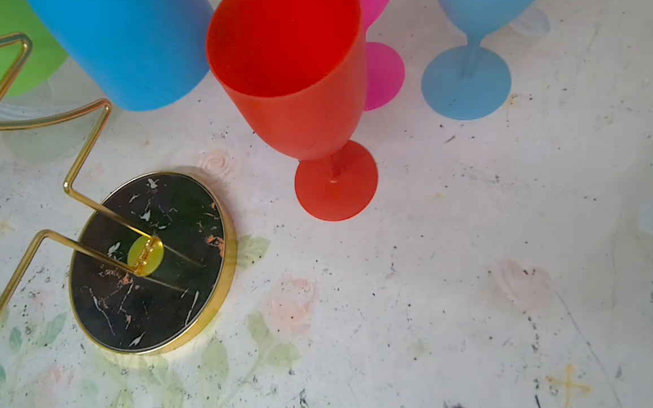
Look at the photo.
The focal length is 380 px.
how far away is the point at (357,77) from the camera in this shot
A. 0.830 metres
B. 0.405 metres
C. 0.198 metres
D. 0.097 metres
C
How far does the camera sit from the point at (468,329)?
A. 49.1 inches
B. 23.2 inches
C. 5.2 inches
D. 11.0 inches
D
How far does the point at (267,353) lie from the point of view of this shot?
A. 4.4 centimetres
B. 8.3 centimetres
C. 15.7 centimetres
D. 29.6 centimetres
D
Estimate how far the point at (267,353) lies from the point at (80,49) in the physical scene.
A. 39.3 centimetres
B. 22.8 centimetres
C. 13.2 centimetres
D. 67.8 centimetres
B
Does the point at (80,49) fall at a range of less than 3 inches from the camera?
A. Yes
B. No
B
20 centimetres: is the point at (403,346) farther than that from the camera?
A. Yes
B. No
A
